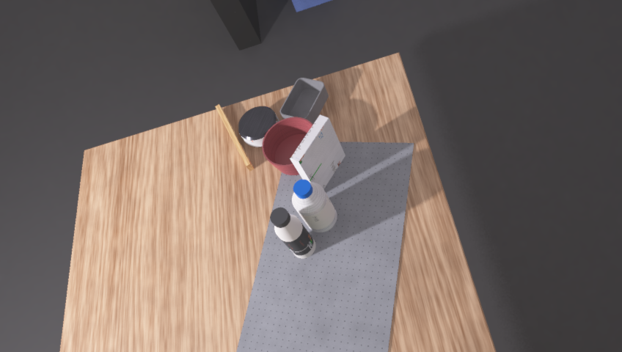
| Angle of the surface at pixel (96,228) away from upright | 90 degrees |
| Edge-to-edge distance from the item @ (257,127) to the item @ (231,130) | 10 mm |
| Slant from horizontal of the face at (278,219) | 1 degree |
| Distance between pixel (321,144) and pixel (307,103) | 209 mm |
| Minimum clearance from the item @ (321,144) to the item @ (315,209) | 15 mm |
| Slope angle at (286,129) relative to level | 81 degrees |
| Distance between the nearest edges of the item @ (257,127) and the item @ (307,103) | 11 mm |
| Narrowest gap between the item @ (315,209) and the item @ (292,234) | 11 mm |
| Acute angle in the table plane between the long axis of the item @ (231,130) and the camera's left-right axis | 63 degrees |
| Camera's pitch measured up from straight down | 34 degrees |
